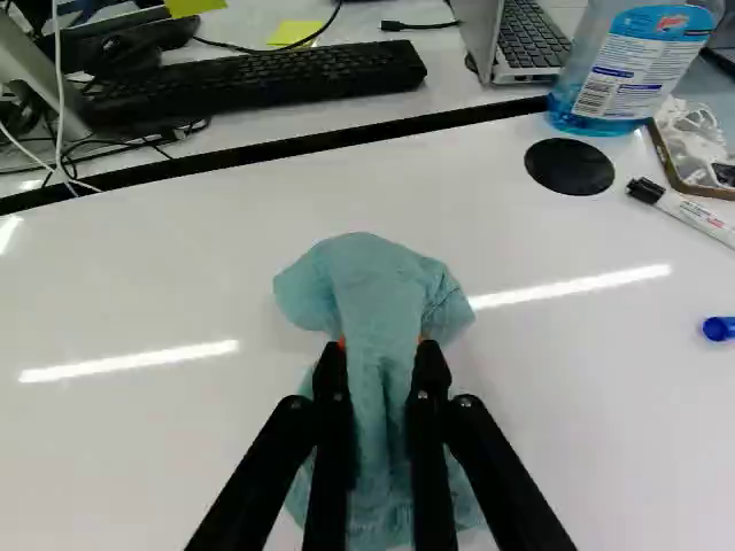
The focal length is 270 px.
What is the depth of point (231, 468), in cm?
17.3
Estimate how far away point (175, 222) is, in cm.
27.8
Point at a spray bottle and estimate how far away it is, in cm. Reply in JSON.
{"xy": [637, 63], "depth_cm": 23.8}
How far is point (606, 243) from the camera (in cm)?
23.8
